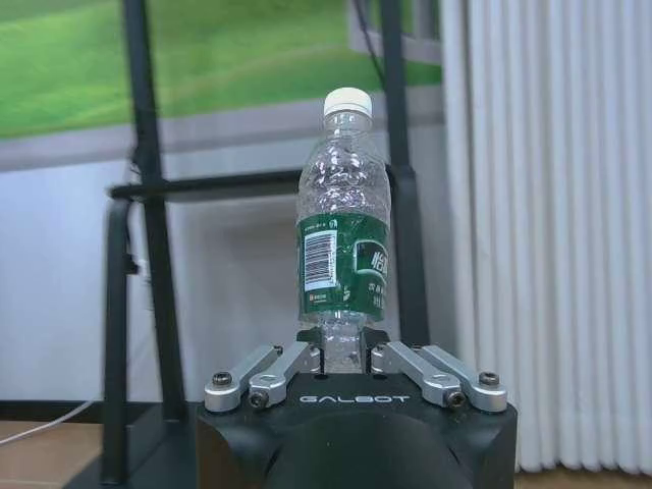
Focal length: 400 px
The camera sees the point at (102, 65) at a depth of 94.9 cm.
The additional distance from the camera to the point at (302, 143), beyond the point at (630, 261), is 18.7 cm.
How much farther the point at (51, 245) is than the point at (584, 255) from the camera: 30.6 cm.
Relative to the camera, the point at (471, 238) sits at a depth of 73.9 cm.
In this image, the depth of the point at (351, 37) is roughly 84.3 cm.
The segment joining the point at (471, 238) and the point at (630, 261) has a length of 27.5 cm.
